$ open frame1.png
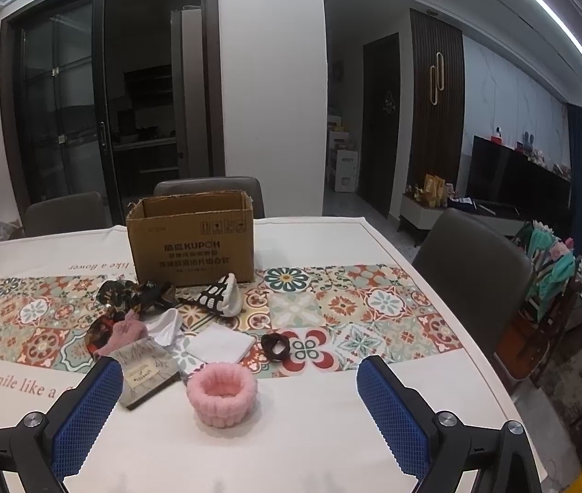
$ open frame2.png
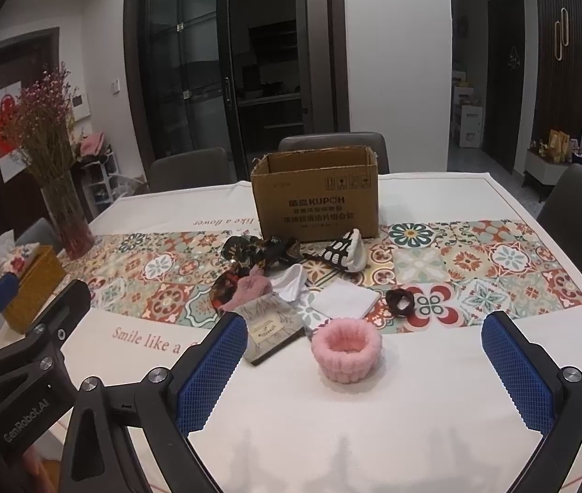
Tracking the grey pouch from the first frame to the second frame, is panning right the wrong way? no
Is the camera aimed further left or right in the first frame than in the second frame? right
